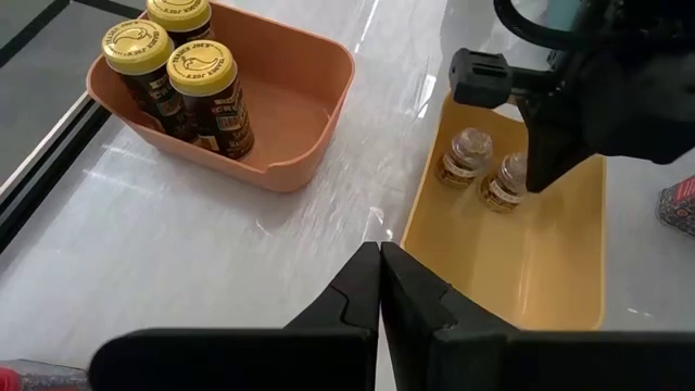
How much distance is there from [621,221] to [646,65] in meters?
0.25

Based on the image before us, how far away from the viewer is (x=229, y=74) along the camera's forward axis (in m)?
0.27

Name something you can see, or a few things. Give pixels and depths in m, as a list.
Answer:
- yellow bin [510,250]: 0.335 m

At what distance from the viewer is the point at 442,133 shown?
0.34 meters

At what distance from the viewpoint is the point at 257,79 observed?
390 mm

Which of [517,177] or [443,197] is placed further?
[443,197]

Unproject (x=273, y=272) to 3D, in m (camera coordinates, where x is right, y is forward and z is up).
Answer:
(-0.068, 0.310, -0.064)

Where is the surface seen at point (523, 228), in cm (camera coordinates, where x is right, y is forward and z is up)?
(17.2, 34.6, -2.9)

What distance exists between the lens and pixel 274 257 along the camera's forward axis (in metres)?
0.32

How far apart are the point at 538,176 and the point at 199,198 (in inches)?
11.72

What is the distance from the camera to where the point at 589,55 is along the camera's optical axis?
0.672 ft

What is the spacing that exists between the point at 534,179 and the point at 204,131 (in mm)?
281

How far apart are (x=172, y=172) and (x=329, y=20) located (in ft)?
0.92

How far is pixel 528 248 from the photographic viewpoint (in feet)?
1.10

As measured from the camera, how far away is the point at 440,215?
0.34m

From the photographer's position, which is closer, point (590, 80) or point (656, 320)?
point (590, 80)

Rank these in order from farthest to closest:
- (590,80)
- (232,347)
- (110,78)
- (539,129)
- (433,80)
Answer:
(433,80), (110,78), (539,129), (590,80), (232,347)

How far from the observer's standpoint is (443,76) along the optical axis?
0.43 m
